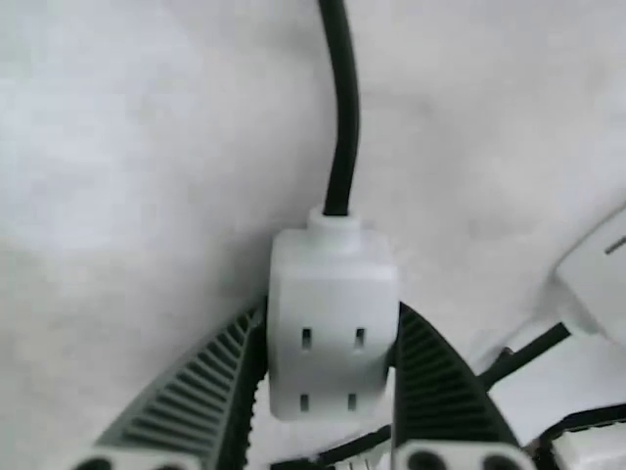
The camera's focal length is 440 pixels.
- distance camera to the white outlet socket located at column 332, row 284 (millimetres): 92
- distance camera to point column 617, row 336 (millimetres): 117
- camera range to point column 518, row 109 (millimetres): 95
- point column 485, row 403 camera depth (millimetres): 87
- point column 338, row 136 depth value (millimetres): 85
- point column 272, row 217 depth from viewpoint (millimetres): 100
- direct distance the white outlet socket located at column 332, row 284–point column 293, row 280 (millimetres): 8
